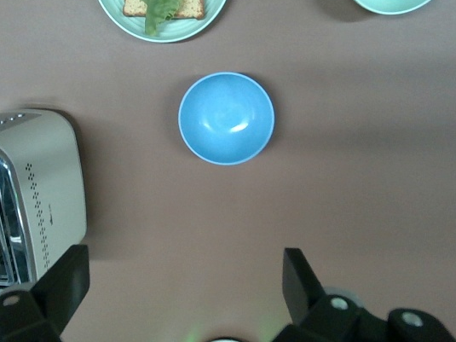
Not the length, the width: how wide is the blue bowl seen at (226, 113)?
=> 5.4 in
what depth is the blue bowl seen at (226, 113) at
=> 19.8 in
